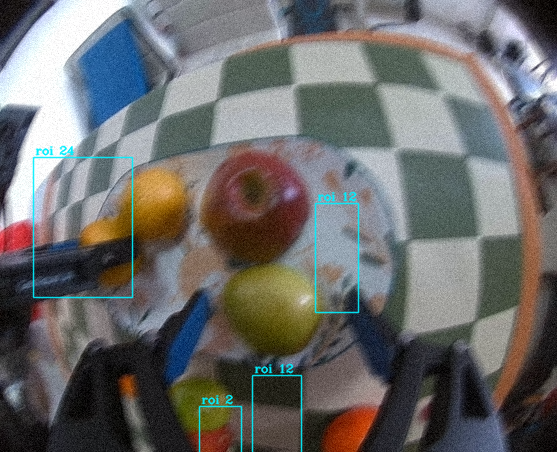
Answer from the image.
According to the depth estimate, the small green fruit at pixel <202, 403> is 5 inches from the camera.
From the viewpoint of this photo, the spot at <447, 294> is 5 inches away.
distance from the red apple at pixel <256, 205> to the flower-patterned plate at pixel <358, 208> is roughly 3 inches
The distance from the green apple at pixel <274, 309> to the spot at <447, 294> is 6 inches.
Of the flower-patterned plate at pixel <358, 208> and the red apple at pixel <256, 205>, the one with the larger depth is the flower-patterned plate.
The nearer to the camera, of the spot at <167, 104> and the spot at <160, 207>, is the spot at <160, 207>.
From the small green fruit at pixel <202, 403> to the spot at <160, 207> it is 6 inches.
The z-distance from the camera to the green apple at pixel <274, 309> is 4 inches.
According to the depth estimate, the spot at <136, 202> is 5 inches from the camera.
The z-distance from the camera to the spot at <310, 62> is 7 inches.
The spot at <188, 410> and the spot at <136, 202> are 6 inches apart.
